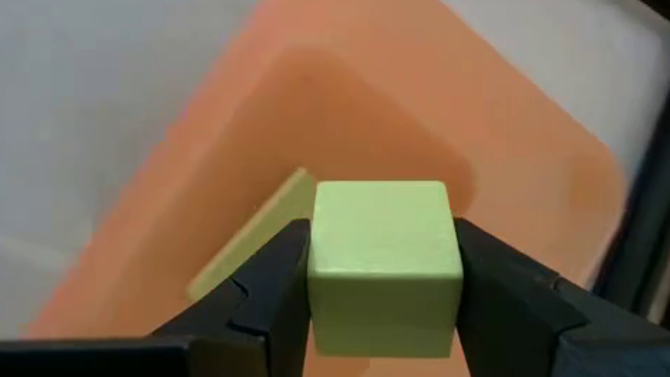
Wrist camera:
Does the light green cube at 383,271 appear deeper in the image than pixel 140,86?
no
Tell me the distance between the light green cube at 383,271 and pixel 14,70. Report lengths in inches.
6.2 in
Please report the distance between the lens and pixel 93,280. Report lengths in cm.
17.6 cm
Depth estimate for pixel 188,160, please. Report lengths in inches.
7.1 in
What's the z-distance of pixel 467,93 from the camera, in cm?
20.8 cm
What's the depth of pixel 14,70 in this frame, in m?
0.165 m
